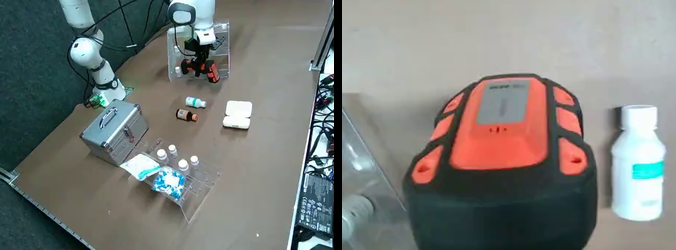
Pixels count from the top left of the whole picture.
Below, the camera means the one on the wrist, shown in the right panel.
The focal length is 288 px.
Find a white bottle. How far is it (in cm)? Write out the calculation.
Position in the image: (639, 169)
Opposite edges: (639, 105), (639, 220)
Size in the image = 220 - 105 = 115 px
Physical size ≈ 10.0 cm
Distance from the camera = focal length * physical size / size in the image = 288 * 10.0 / 115 = 25.0 cm
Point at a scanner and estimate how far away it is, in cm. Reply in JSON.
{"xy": [497, 135], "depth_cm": 9.2}
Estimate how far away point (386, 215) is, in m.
0.29
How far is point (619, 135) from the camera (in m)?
0.26
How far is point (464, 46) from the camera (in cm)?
24.8
